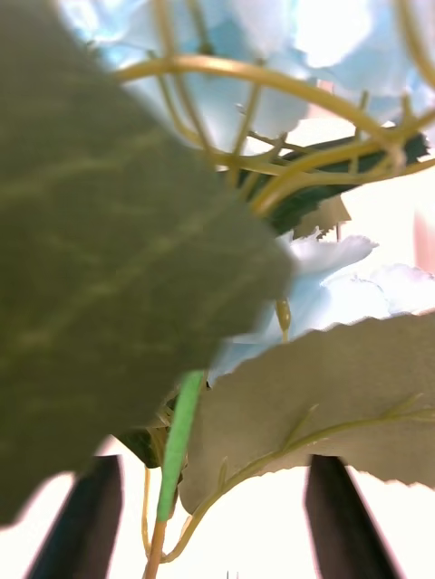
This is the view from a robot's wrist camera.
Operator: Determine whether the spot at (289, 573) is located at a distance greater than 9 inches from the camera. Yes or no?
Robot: no
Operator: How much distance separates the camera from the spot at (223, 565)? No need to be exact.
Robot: 6 inches
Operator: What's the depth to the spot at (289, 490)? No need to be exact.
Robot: 6 inches
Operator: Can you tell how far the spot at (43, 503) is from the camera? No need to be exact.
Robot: 6 inches
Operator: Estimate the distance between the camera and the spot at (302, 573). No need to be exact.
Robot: 6 inches
